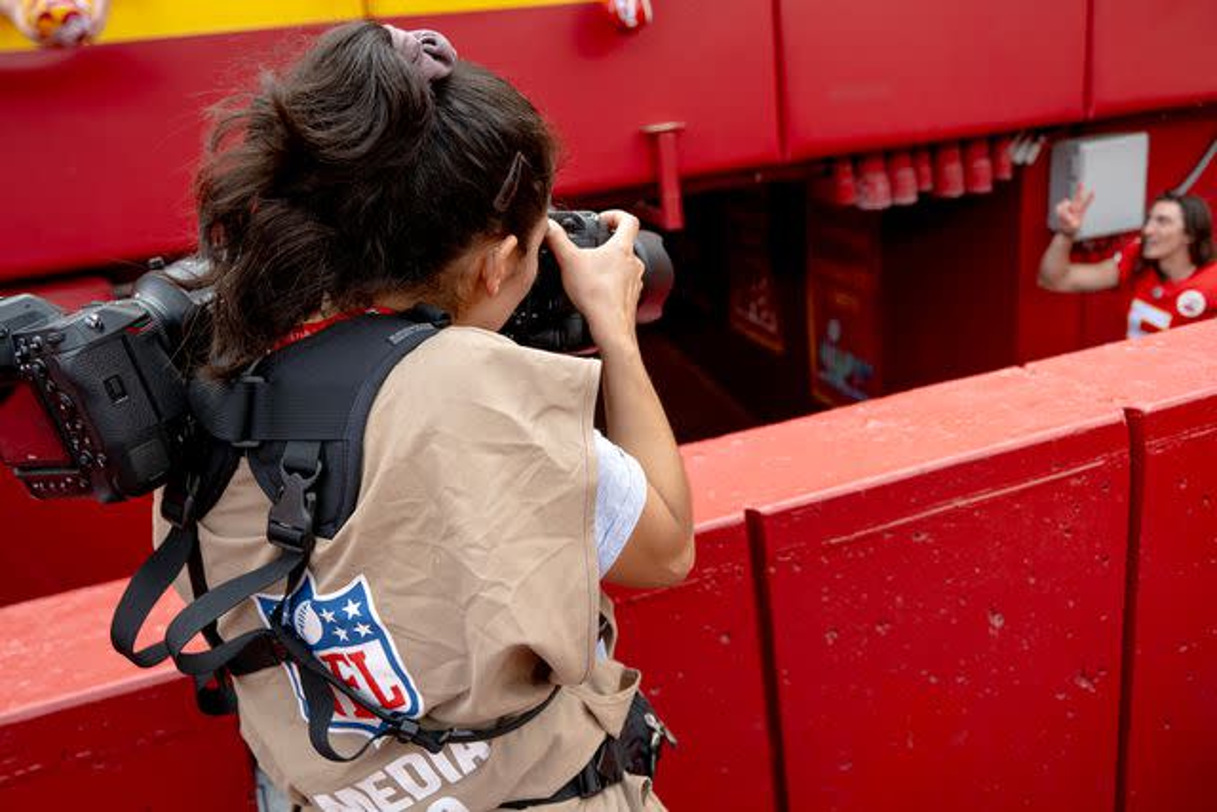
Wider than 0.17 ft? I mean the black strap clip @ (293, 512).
no
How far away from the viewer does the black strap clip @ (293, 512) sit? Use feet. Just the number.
4.9
